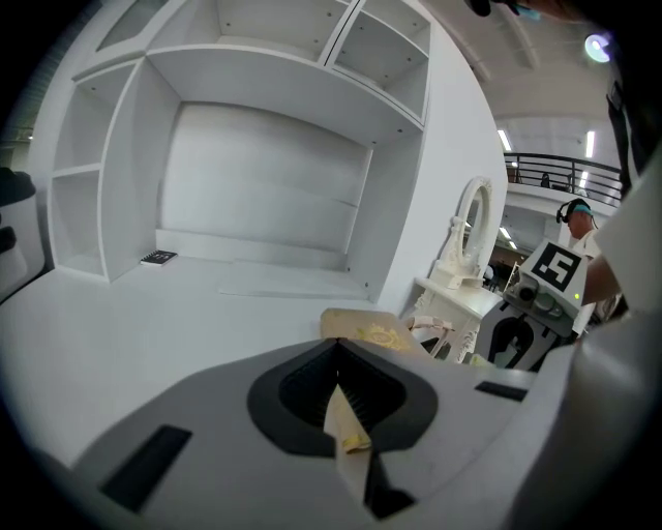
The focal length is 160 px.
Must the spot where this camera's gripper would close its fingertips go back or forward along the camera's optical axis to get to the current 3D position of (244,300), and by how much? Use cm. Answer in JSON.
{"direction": "forward", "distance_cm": 19.2}

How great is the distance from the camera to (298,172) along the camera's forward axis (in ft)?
1.554

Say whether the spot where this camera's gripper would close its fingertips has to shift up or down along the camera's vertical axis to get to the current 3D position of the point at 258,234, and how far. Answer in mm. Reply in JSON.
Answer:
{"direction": "up", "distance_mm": 155}

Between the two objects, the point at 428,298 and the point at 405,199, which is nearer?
the point at 405,199

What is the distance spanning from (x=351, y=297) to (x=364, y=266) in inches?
5.02

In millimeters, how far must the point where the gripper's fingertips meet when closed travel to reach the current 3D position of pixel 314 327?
198

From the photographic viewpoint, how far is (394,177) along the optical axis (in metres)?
0.410

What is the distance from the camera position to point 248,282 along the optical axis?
1.206ft

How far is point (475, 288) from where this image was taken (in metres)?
0.975

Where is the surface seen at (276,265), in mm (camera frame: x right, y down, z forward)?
(-193, 4, 512)

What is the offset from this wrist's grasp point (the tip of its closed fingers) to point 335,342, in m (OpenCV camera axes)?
(-0.007, 0.002, -0.006)

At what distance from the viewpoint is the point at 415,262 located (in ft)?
2.734

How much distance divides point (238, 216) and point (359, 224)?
0.425 meters

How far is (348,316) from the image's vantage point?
10.88 inches

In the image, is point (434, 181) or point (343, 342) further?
point (434, 181)

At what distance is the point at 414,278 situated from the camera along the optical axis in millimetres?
884

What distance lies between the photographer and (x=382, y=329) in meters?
0.256

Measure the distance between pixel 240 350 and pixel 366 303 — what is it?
1.119ft

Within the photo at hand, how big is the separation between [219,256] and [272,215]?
8.68 inches

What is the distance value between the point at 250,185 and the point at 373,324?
0.522 meters

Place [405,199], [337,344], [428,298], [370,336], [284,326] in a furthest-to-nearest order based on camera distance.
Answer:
[428,298]
[405,199]
[284,326]
[370,336]
[337,344]

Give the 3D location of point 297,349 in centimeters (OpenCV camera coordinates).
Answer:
(-2.4, 5.6, 9.3)

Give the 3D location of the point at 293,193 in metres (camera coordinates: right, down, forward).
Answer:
(-0.137, -0.242, 0.492)

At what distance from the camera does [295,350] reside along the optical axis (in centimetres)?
9.2

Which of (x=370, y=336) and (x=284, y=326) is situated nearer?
(x=370, y=336)

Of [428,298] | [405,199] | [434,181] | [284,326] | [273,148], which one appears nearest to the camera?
[284,326]

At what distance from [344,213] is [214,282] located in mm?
485
